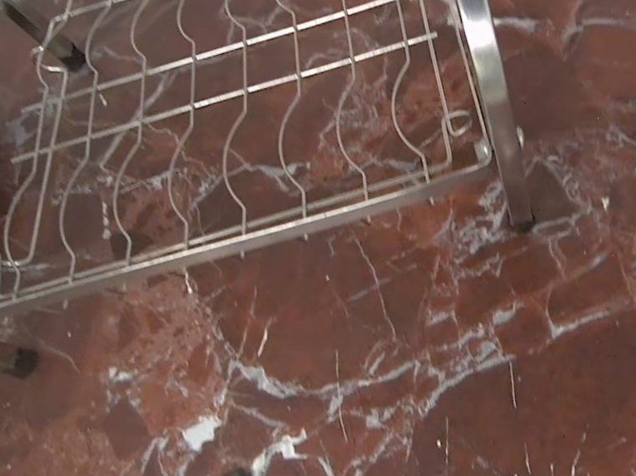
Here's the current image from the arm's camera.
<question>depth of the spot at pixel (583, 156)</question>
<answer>Estimated at 30.7 centimeters.</answer>
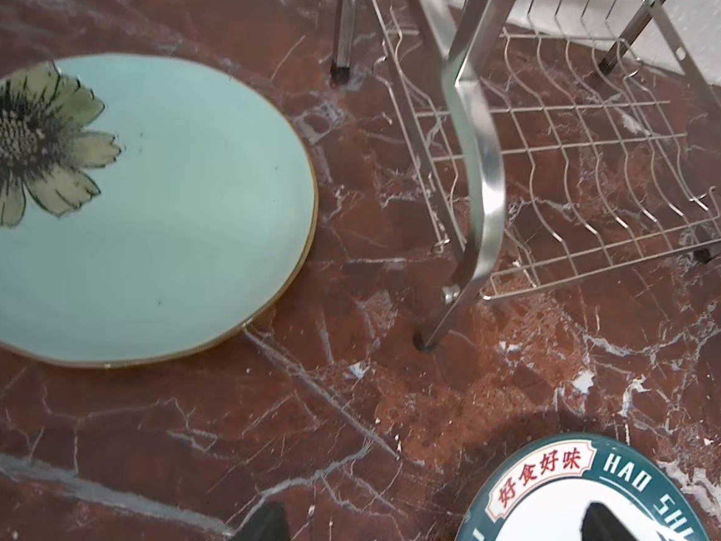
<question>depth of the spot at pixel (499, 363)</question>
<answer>Estimated at 29.0 centimeters.</answer>
